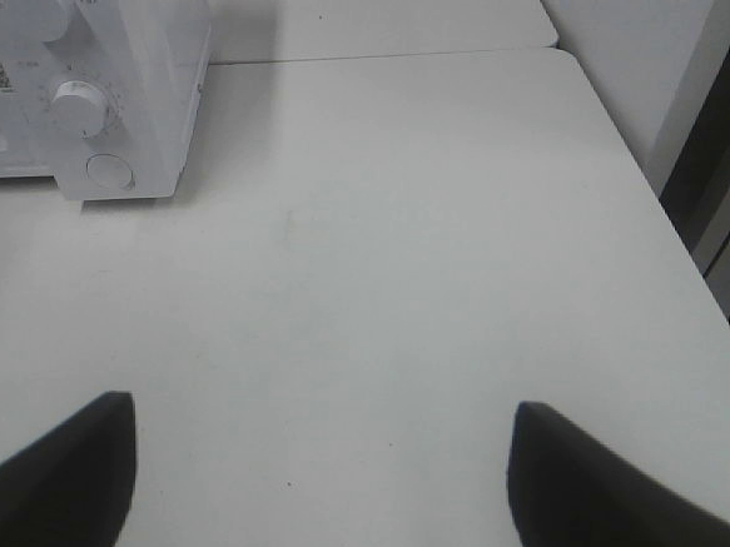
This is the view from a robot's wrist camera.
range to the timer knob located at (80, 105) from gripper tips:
0.398 metres
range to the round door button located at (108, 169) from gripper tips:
0.438 metres
